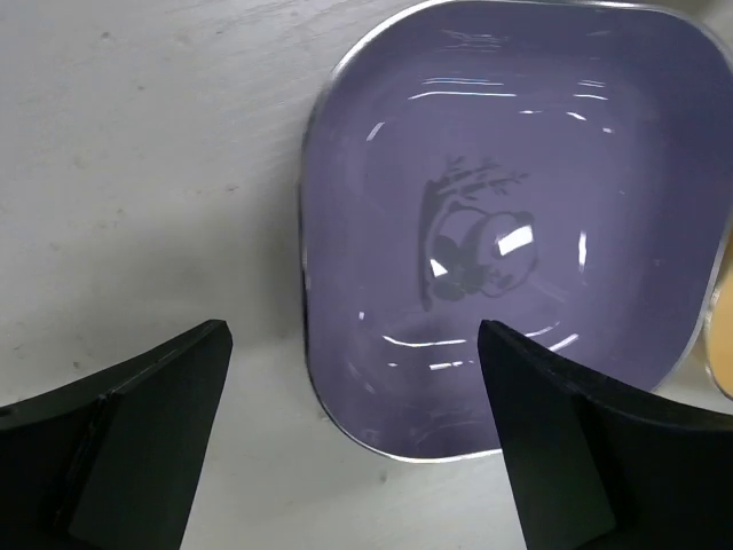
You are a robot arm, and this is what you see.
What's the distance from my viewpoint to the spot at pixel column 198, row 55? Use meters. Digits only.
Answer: 0.130
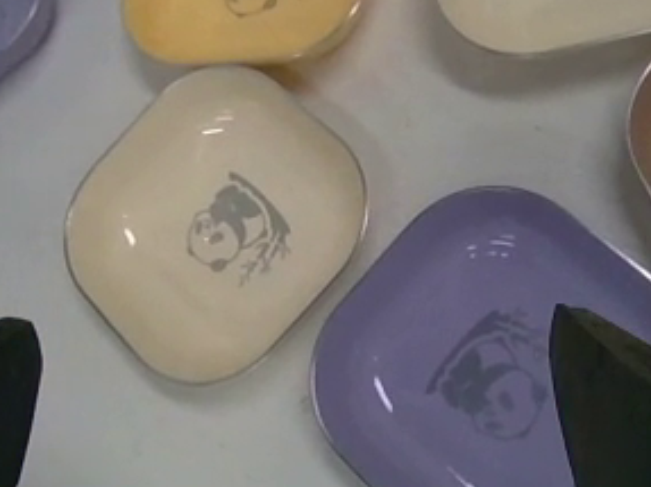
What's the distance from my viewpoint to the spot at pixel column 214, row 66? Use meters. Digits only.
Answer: 0.470
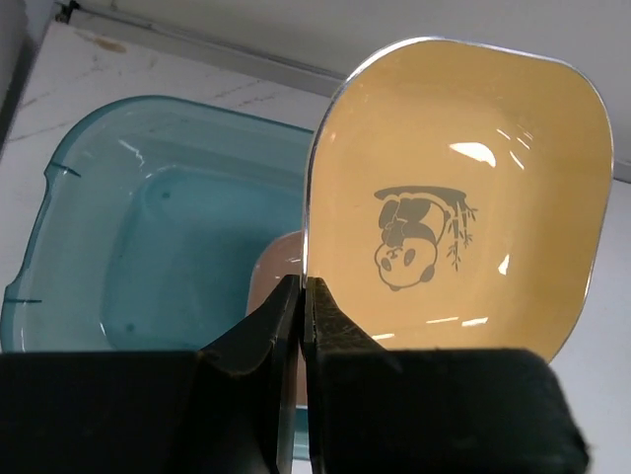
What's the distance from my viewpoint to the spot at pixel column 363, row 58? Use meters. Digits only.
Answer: 0.398
